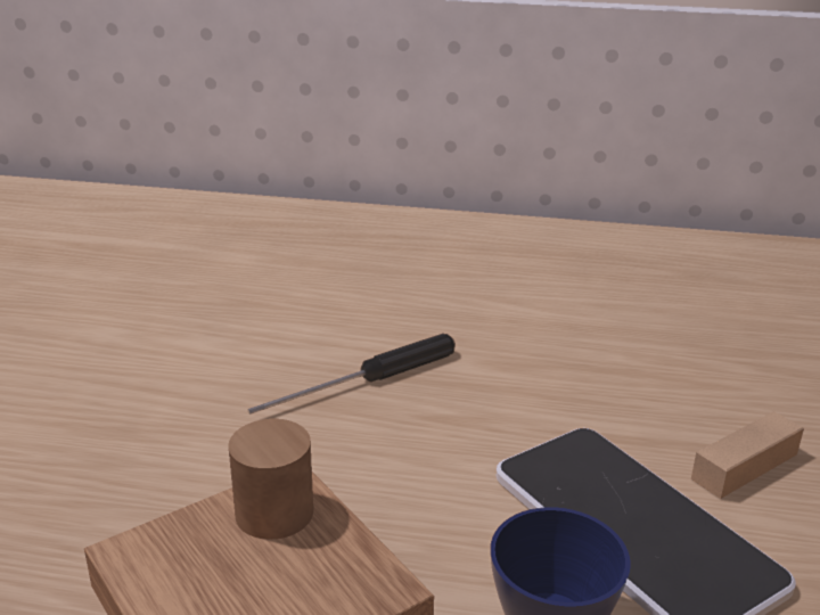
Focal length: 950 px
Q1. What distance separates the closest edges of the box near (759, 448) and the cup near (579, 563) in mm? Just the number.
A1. 109

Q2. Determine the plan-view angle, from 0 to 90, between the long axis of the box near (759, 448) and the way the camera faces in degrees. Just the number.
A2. 54

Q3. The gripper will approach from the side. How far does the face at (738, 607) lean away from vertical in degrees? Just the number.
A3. 90

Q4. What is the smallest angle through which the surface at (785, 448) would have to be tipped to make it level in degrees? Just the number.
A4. 90

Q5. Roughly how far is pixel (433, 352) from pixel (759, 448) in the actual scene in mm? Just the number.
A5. 210

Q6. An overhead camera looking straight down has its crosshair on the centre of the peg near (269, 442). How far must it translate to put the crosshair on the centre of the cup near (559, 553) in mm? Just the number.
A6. 139

